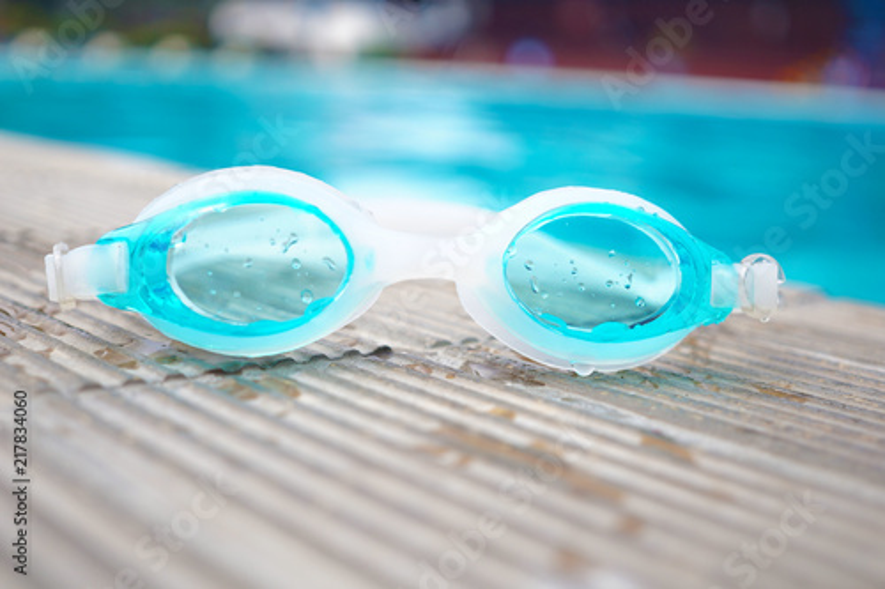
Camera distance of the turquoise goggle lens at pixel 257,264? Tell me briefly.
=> Roughly 25.6 centimeters.
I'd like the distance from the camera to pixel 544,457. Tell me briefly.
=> Somewhere near 21.6 centimeters.
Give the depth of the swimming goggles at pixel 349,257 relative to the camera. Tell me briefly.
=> Approximately 25.3 centimeters.
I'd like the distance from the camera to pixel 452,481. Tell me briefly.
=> 20.7 centimeters from the camera.
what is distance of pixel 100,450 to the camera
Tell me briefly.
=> Depth: 20.8 centimeters.
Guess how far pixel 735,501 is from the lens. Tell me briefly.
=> The depth is 20.5 centimeters.
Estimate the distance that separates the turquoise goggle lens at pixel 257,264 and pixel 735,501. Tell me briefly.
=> The distance is about 11.2 centimeters.
